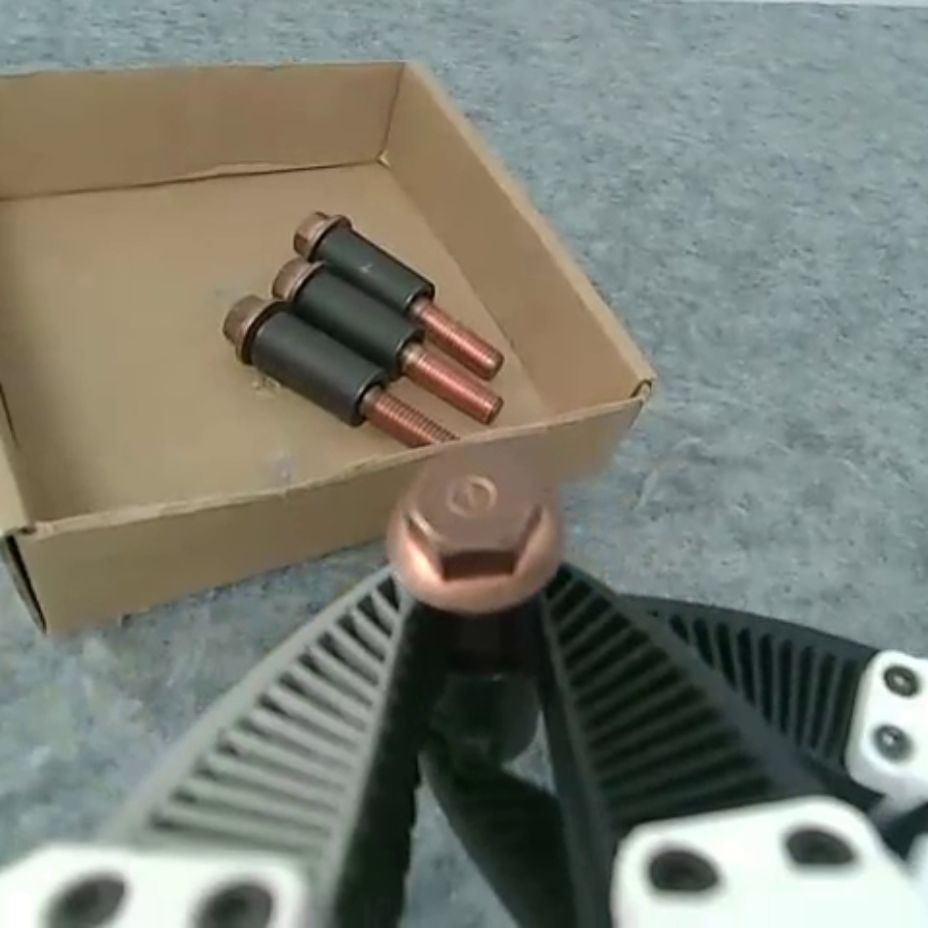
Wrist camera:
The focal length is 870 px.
(1) How much jaw opening does the copper-coloured flange-head bolt at (472, 540) require? Tell me briefly.
Solution: Something like 2.2 cm.
(2) Find which of the copper-coloured flange-head bolt at (472, 540) and the copper bolt at (426, 368) lies farther from the camera. Answer in a sentence.
Solution: The copper bolt is further away.
